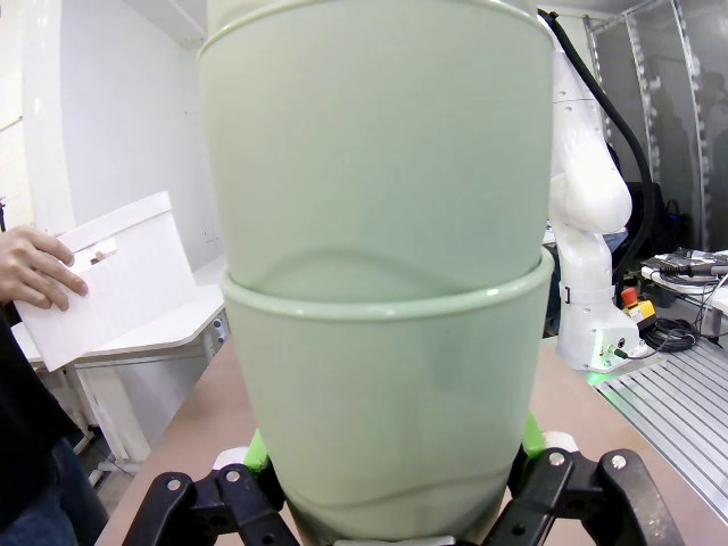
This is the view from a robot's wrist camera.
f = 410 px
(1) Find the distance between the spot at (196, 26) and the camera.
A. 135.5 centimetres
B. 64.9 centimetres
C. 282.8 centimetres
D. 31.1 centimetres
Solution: C.
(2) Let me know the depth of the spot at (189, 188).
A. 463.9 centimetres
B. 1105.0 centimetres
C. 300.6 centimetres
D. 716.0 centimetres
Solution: C.
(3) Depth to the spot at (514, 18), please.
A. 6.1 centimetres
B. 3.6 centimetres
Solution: A.
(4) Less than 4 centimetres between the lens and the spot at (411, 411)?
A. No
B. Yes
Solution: A.
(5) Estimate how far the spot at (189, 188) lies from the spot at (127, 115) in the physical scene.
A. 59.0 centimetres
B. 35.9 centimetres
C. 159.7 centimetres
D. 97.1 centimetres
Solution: D.
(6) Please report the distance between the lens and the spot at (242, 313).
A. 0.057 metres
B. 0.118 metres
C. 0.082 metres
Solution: C.
